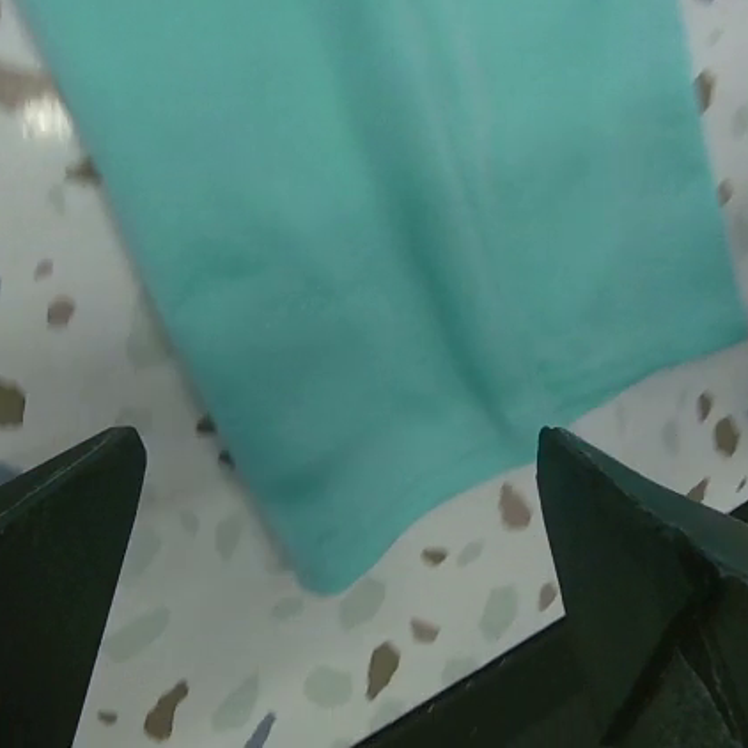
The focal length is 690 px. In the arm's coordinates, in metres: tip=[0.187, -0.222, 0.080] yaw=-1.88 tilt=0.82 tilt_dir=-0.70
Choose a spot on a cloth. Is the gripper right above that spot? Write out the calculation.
Cloth: at (389, 132)
Where the gripper would land: (260, 387)
Offset right in the image ≈ 0.043 m
Offset up in the image ≈ 0.080 m
Image right, in the arm's axes = (cos(yaw), sin(yaw)) = (cos(-1.88), sin(-1.88)) = (-0.304, -0.953)
Image up, in the arm's axes = (-sin(yaw), cos(yaw)) = (0.953, -0.304)
Move = offset right × image right + offset up × image up = 0.043 × (-0.304, -0.953) + 0.080 × (0.953, -0.304) = (0.063, -0.065) m
New position = tip + move = (0.187, -0.222) + (0.063, -0.065) = (0.250, -0.287) m
Distance to move = √(0.063² + (-0.065)²) = 0.091 m
Lined up (within 0.02 m)? 0.091 ≥ 0.02, so no
